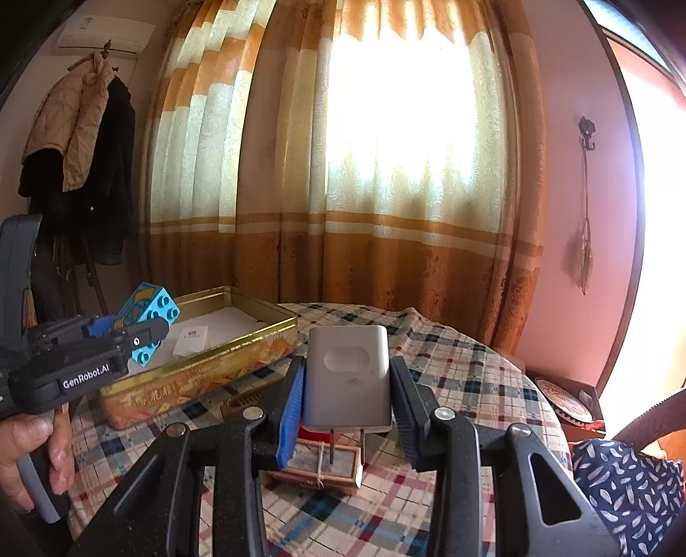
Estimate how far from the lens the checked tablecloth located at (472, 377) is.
30.6 cm, roughly.
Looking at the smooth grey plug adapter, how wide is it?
3.4 cm wide.
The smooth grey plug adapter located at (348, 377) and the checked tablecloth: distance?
27.1 cm
